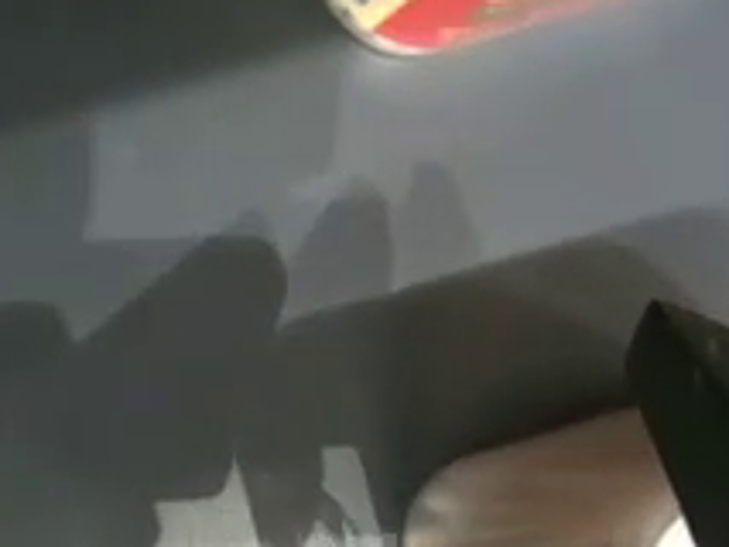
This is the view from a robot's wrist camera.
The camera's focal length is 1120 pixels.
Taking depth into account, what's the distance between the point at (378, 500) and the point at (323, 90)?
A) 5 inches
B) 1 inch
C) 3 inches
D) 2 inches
C)
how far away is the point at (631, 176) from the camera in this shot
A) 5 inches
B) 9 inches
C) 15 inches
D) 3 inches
B)
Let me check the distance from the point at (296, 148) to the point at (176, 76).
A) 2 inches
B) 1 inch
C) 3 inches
B)
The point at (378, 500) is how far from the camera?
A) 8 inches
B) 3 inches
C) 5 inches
A)
